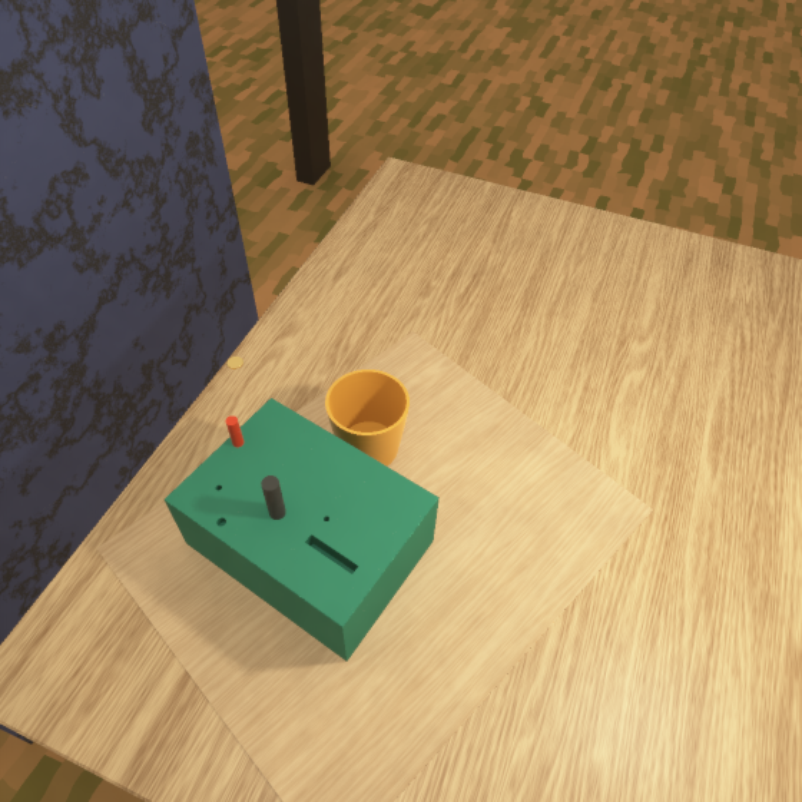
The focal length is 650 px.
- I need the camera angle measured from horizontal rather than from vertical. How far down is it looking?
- about 51°
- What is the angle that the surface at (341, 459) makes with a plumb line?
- about 90°
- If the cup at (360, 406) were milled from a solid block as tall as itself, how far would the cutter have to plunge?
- about 7 cm
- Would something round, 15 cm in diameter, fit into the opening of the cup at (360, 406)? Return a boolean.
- false
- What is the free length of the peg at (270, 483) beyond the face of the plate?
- about 5 cm
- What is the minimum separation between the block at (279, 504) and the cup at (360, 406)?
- about 1 cm
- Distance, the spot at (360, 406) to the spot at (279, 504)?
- about 18 cm
